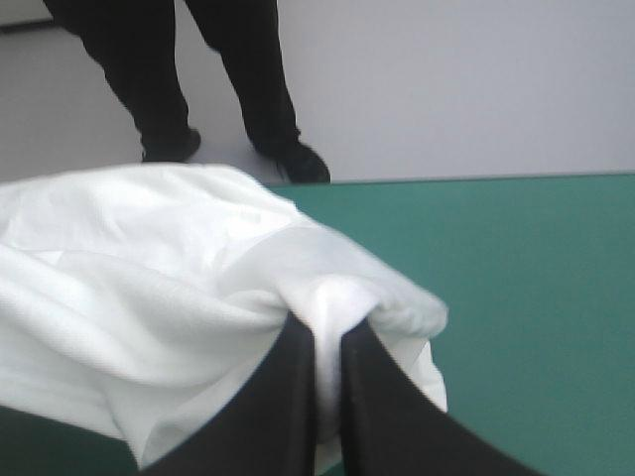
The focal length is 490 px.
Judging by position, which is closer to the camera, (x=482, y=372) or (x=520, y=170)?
(x=482, y=372)

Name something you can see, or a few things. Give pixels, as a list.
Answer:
- T-shirt (150,308)

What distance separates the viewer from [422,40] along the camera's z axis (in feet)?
5.331

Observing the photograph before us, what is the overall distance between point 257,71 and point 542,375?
3.186ft

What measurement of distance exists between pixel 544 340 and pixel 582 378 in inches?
1.36

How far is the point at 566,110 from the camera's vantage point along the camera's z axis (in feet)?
4.662

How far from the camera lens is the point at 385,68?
157.1 cm

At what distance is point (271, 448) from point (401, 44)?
5.557 ft

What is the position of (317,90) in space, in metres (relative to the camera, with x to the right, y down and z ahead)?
(0.004, -0.393, 1.550)

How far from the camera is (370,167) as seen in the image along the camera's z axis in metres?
1.387

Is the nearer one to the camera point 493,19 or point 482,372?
point 482,372

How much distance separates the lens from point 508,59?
1542 millimetres

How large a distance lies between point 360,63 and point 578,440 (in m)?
1.416

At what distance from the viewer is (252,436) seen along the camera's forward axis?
0.225ft

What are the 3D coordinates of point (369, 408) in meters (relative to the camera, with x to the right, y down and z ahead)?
(0.008, 0.030, 0.076)

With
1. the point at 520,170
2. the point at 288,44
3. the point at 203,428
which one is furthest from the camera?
the point at 288,44

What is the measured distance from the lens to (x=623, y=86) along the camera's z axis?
4.752 feet

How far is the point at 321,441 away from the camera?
0.358ft
